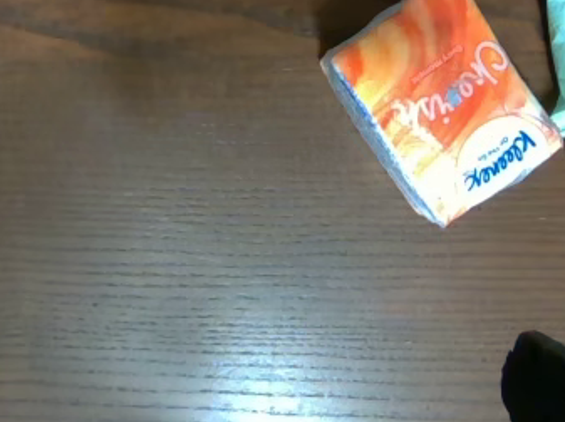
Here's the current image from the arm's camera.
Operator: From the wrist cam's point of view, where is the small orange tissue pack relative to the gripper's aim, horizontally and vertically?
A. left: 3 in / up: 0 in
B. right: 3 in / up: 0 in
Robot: B
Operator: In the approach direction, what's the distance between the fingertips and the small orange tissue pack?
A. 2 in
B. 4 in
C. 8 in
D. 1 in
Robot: B
